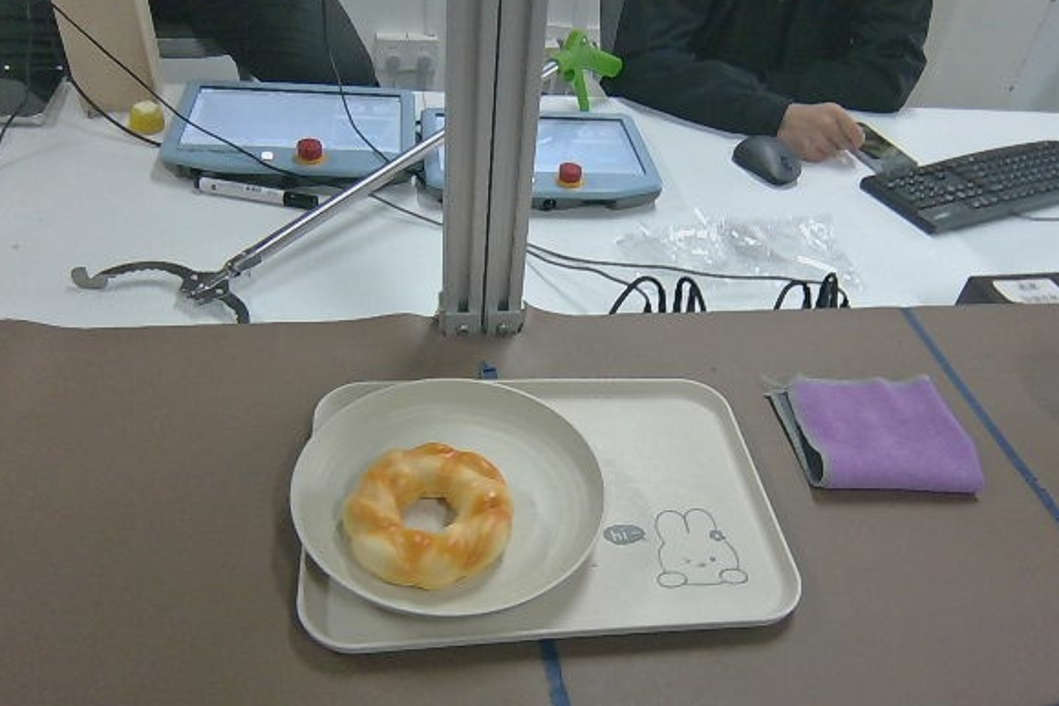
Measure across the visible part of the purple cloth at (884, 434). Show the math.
True span ≈ 13.4 cm
Endpoints: (789, 434), (966, 434)
Span in pixels = 966 − 789 = 177 px
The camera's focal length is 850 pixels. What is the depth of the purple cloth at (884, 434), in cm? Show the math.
Depth = focal length × true span / span in pixels = 850 × 13.4 / 177 = 64.4 cm
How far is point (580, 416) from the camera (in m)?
0.645
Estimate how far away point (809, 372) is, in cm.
71.7
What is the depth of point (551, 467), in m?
0.591
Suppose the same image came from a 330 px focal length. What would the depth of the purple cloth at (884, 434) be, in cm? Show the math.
Depth = focal length × true span / span in pixels = 330 × 13.4 / 177 = 25.0 cm
